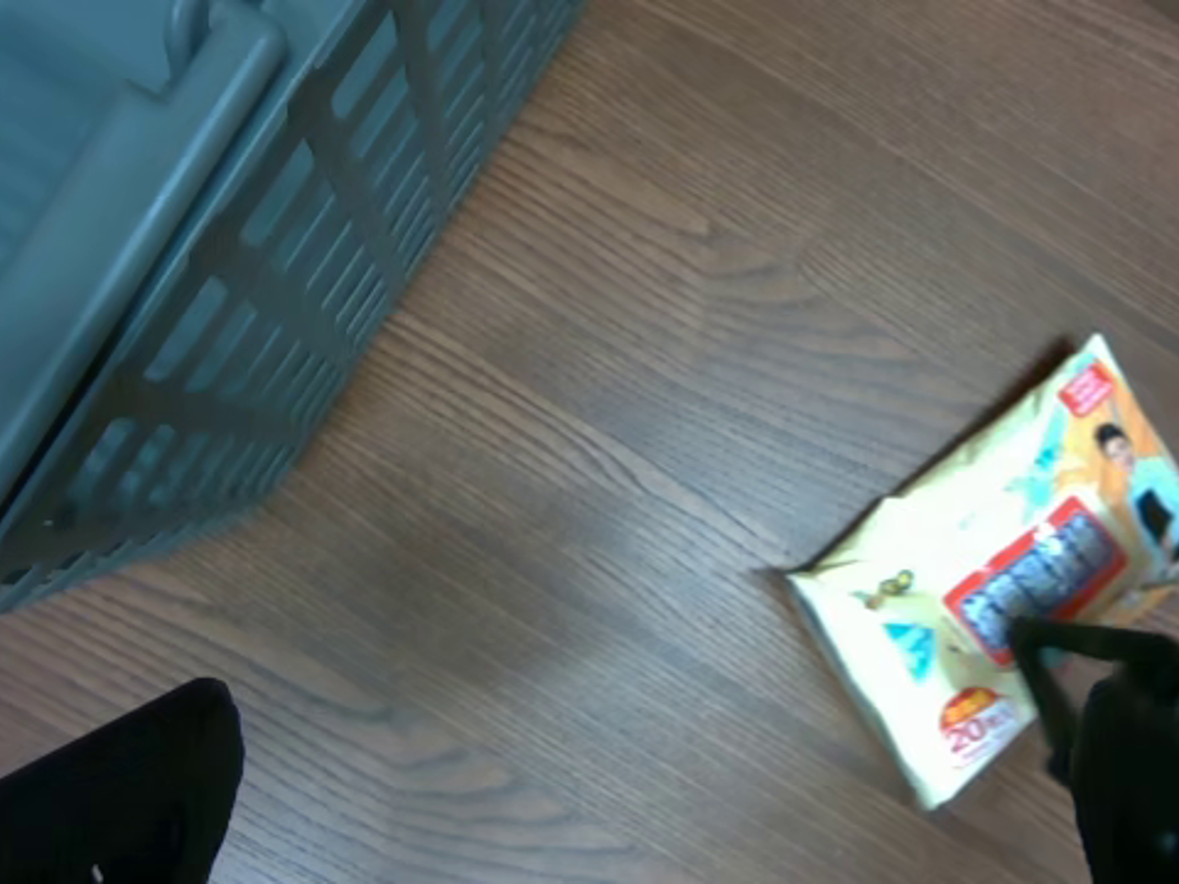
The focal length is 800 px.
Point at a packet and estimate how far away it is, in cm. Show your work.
Pixel: (1047, 526)
Edges: (856, 695), (1168, 453)
Span in pixels = √((1168 - 856)² + (695 - 453)²) = 395 px
True span ≈ 20.3 cm
Depth = focal length × true span / span in pixels = 800 × 20.3 / 395 = 41.1 cm
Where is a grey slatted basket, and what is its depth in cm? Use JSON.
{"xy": [114, 416], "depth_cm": 15.9}
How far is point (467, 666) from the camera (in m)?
0.38
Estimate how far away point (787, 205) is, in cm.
41.6
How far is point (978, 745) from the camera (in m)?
0.39
